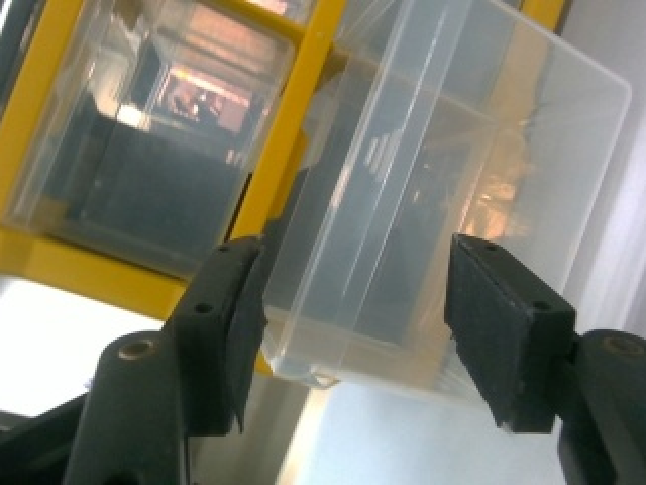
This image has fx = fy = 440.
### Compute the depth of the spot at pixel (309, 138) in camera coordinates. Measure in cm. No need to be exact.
approx. 19cm

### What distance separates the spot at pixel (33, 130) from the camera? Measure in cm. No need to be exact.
approx. 16cm

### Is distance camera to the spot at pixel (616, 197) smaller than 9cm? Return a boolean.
false

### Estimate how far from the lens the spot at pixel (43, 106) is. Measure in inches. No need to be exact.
approx. 6in

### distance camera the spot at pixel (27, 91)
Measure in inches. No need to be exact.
approx. 6in

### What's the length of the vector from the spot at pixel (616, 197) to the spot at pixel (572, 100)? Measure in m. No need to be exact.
approx. 0.04m

